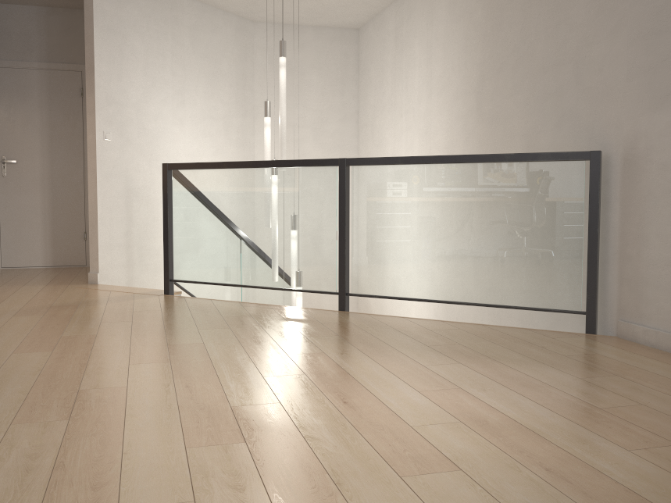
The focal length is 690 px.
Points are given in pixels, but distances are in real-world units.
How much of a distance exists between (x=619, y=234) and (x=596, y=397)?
4.58 feet

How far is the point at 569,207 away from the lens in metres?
3.83

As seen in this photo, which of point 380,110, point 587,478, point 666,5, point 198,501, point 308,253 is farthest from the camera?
point 380,110

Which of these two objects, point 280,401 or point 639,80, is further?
point 639,80

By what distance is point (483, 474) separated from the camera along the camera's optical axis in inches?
73.9

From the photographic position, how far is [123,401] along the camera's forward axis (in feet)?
8.38

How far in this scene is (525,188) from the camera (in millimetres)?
3943

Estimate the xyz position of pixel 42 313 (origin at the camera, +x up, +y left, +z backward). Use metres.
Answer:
(-0.40, 1.88, -4.46)

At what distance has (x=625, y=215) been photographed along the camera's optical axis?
144 inches

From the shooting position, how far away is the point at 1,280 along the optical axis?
619cm

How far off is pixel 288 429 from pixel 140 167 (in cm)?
458

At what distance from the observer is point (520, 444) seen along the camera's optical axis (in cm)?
210

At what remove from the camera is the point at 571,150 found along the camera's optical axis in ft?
13.5

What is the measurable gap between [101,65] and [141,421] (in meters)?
4.36

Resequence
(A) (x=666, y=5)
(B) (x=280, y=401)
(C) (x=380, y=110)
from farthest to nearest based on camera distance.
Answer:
(C) (x=380, y=110)
(A) (x=666, y=5)
(B) (x=280, y=401)

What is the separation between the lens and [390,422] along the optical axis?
230 cm

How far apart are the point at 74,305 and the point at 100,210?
4.41 ft

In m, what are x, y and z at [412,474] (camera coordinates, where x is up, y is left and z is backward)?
(-0.60, -0.21, -1.88)

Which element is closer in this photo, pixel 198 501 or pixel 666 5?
pixel 198 501

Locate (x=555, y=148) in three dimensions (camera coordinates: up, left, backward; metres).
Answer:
(0.63, -1.36, -4.26)

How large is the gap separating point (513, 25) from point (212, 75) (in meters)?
3.48

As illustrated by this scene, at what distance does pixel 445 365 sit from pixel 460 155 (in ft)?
4.92

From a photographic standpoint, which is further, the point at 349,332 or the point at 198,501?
the point at 349,332
